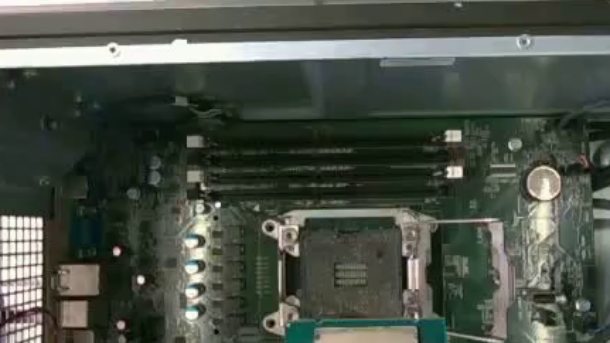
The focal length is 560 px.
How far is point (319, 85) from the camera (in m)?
0.266
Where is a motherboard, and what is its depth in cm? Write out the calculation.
Location: (228, 231)
Edges: (101, 287), (593, 287)
Size in pixels = 593 - 101 = 492 px
Real size: about 28.2 cm
Distance from the camera = focal length * real size / size in pixels = 560 * 28.2 / 492 = 32.1 cm
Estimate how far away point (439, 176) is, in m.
0.327
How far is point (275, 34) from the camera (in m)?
0.188
